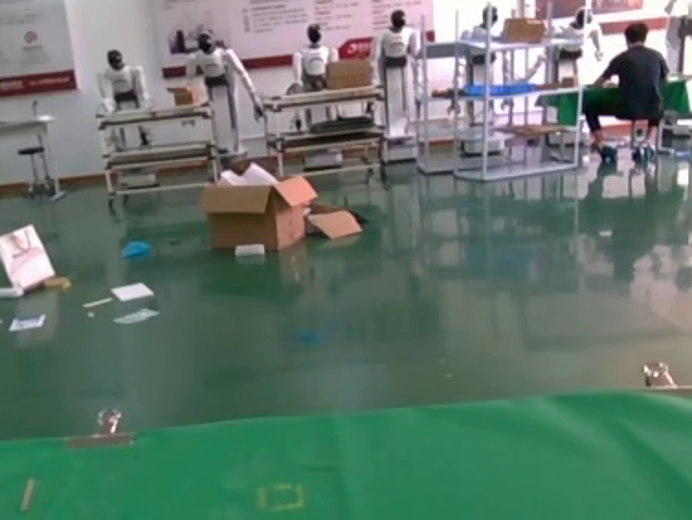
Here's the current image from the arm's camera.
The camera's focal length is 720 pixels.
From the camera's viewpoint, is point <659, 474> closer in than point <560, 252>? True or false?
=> true
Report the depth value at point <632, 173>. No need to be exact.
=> Point <632, 173> sits about 631 cm away.
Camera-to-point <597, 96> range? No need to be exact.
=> Looks like 637 cm.
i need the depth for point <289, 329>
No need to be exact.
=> It's 334 cm away.
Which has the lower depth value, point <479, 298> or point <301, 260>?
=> Point <479, 298> is nearer the lens.
